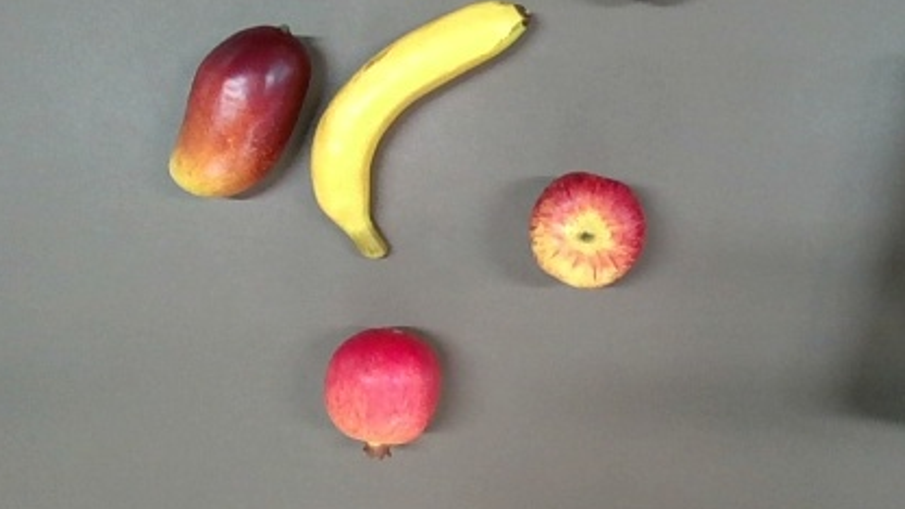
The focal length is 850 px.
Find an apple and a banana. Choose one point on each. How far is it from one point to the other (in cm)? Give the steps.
Apple: pixel (586, 229), depth ≈ 52.0 cm
Banana: pixel (386, 114), depth ≈ 54.1 cm
Difference in the image plane ≈ 14.8 cm
Depth difference = 54.1 − 52.0 = 2.1 cm
Distance = √(difference in the image plane² + depth difference²) = √(14.8² + 2.1²) = 14.9 cm
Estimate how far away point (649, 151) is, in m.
0.572
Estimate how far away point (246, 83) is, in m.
0.518
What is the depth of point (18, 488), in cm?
63.1
